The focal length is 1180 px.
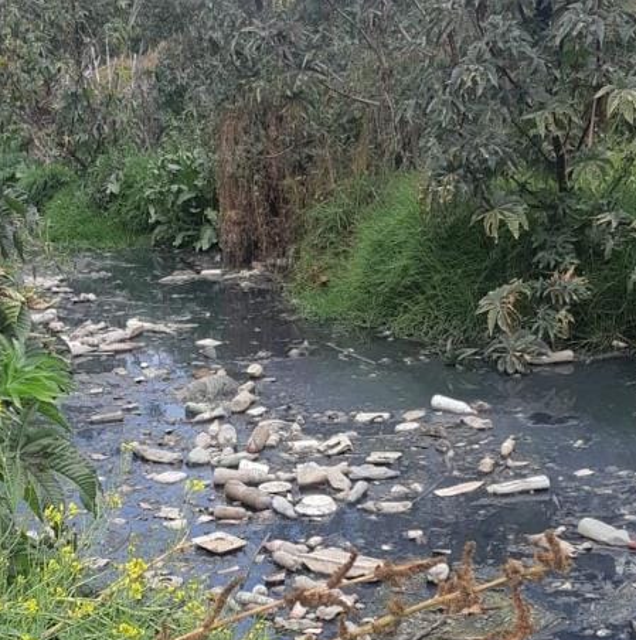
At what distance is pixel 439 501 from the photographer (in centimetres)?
471

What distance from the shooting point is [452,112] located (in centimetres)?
683

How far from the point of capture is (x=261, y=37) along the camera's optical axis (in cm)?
889

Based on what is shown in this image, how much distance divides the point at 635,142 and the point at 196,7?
526 centimetres

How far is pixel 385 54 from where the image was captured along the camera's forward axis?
8.90 meters

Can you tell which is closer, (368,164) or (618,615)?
(618,615)

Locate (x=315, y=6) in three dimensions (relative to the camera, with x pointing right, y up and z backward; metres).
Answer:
(-0.03, 2.45, -9.43)

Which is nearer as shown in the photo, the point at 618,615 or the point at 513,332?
the point at 618,615

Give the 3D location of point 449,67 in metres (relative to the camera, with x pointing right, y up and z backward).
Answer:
(0.78, 1.50, -7.18)

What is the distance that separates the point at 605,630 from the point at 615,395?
2.57 meters

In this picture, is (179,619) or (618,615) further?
(618,615)

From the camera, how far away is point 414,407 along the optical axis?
599 cm

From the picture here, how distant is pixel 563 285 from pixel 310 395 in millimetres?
1579

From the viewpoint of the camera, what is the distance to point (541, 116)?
22.1ft

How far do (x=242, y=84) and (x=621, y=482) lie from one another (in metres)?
5.26

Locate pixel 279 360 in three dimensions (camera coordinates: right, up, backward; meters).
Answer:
(-0.23, -0.24, -7.01)

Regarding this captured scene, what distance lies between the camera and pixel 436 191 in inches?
273

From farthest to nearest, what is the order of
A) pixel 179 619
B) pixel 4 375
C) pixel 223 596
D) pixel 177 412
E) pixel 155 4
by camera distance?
1. pixel 155 4
2. pixel 177 412
3. pixel 4 375
4. pixel 179 619
5. pixel 223 596

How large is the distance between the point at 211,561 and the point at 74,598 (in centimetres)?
202

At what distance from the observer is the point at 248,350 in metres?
7.29

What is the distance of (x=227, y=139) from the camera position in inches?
369

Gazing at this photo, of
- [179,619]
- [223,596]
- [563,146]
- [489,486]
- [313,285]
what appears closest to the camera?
[223,596]

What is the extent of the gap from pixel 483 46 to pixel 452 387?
6.43 feet
